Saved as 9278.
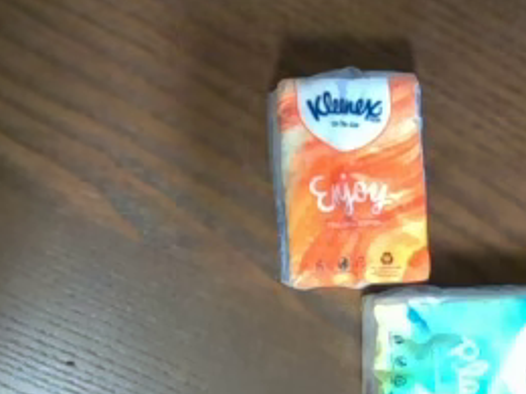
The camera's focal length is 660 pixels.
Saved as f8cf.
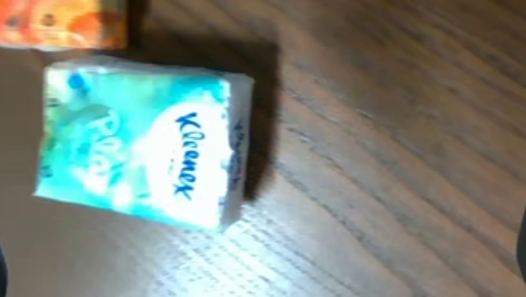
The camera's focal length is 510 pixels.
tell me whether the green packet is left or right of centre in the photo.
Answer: Left.
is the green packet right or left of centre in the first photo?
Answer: Right.
